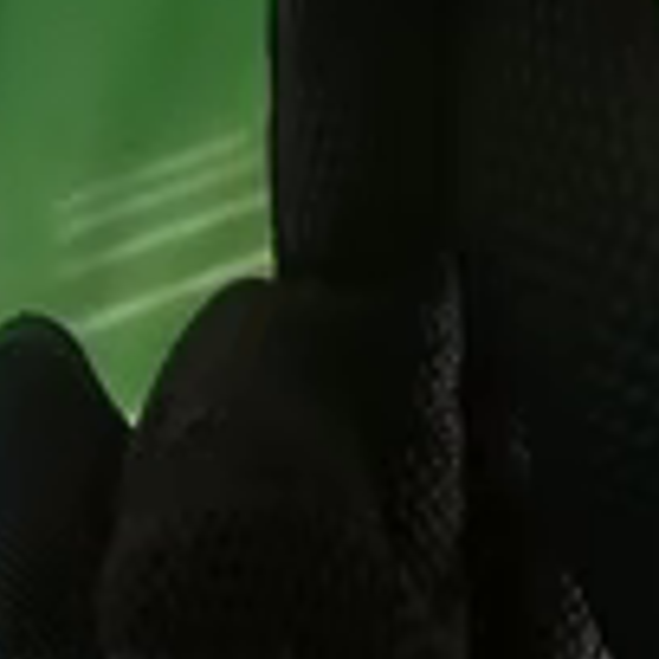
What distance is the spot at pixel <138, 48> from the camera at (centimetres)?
129.8 centimetres or so.
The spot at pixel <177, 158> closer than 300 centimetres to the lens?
Yes.
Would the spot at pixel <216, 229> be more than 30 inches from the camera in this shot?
Yes.
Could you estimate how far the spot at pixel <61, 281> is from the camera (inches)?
It's about 52.4 inches away.
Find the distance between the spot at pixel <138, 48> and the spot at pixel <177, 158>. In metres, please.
~0.127 metres
